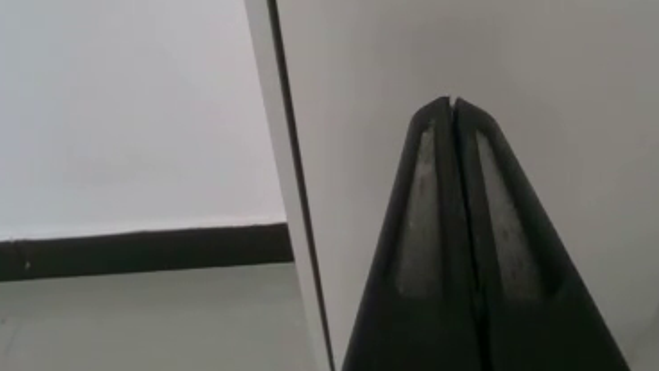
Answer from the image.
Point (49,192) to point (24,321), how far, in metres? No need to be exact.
0.15 metres
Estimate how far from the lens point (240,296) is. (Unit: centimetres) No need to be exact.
68 centimetres
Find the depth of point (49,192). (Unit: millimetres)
643 millimetres
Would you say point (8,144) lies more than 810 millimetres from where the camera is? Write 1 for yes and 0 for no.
0
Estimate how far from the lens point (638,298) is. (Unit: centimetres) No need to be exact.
35 centimetres
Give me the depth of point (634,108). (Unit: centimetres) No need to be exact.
24 centimetres
